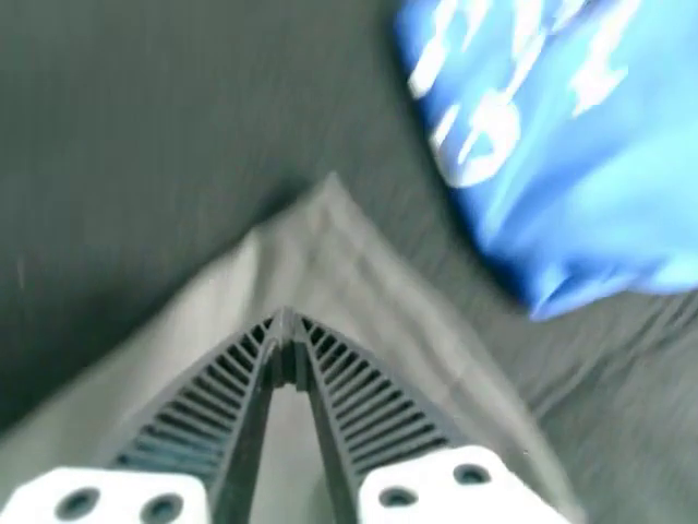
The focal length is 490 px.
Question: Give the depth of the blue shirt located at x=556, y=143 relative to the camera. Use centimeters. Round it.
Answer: 19

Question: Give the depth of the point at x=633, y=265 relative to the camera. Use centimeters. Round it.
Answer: 18

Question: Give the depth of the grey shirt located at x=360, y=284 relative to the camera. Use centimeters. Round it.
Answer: 19

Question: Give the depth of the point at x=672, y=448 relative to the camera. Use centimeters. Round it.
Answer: 16

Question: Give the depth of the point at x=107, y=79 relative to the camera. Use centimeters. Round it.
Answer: 23

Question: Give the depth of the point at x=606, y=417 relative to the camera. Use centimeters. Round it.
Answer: 17

